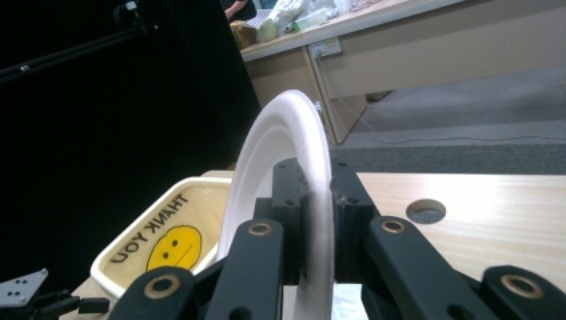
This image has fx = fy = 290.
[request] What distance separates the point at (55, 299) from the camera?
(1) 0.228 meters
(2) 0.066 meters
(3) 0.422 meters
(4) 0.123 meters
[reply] (3) 0.422 meters
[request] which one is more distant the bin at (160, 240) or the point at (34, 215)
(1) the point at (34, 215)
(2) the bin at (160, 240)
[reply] (1) the point at (34, 215)
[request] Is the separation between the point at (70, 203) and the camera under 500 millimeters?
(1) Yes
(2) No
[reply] (2) No
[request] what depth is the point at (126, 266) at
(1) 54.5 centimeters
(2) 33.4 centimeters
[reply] (2) 33.4 centimeters
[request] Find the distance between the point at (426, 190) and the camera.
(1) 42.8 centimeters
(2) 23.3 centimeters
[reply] (1) 42.8 centimeters
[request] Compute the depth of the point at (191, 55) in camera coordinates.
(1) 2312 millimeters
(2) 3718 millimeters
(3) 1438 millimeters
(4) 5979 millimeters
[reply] (3) 1438 millimeters
